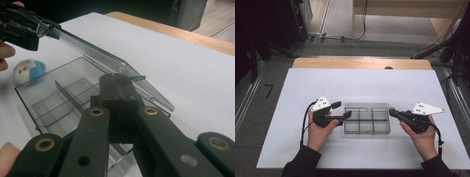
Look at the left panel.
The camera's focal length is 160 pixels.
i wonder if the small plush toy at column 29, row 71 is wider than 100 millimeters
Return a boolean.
False
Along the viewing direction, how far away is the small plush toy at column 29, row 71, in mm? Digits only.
298
